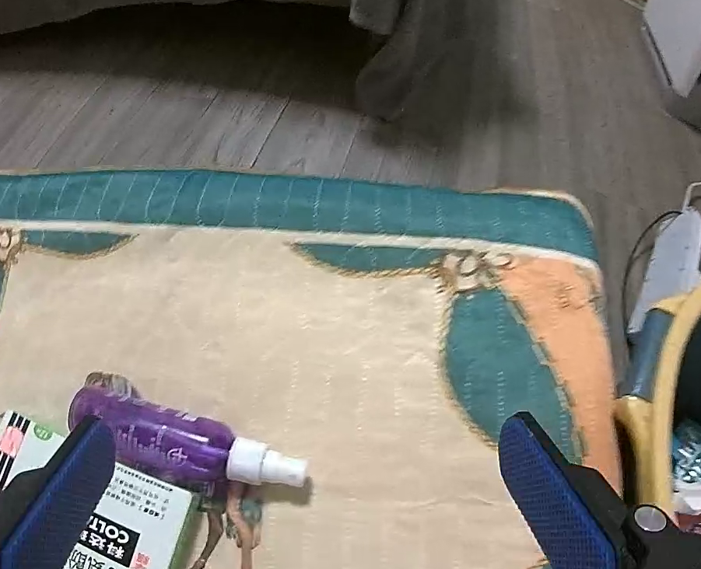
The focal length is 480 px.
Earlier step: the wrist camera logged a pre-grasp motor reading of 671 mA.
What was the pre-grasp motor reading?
The pre-grasp motor reading was 671 mA.
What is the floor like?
Grey wood-look planks
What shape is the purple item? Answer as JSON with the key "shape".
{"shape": "cylindrical"}
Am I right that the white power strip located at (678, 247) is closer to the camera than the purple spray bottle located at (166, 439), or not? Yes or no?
no
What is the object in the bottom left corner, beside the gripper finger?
It is a mostly white box with black and green printing on it.
